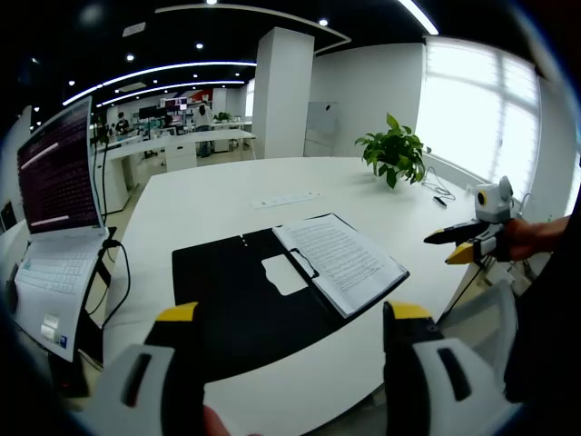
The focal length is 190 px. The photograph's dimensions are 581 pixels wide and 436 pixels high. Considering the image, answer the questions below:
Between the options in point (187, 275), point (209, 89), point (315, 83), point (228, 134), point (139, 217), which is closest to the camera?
point (187, 275)

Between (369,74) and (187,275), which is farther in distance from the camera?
(369,74)

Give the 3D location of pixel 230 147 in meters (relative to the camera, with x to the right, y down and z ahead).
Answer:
(-1.652, -1.846, 4.619)

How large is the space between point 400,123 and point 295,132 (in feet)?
5.41

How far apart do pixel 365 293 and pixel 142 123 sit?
234.87 inches

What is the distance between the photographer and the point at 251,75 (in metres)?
5.47

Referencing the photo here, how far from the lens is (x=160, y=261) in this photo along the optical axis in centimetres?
36.8

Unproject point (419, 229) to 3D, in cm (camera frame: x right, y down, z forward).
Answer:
(44.8, 4.1, 56.7)

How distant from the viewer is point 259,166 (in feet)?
3.31

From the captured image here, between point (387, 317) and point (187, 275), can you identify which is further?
point (187, 275)

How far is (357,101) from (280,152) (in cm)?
160.2

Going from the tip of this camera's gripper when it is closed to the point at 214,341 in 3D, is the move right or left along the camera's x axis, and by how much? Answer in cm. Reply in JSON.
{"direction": "left", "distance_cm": 12.8}

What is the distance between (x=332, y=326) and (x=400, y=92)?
300.8 cm

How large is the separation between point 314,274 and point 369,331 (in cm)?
16.2

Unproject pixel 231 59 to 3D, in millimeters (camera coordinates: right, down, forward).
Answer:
(-1676, -4289, 3661)

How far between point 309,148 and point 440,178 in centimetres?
314.8

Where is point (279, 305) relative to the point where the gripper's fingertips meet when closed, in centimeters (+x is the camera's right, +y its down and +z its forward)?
(-2.8, 9.9, 20.2)

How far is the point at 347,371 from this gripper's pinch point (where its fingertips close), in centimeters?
21.3

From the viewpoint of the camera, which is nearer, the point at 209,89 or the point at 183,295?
the point at 183,295

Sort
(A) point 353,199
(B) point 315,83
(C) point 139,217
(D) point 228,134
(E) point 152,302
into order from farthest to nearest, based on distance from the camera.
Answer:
(B) point 315,83, (D) point 228,134, (A) point 353,199, (C) point 139,217, (E) point 152,302

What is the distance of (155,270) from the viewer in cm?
34.2

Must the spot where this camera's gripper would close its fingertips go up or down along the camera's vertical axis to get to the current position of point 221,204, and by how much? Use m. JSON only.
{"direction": "up", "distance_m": 0.102}

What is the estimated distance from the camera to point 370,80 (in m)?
2.32

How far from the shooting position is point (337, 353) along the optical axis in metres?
0.24

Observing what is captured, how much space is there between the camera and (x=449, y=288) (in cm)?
33.8

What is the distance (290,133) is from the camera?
2832mm

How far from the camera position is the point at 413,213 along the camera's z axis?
66.8 centimetres
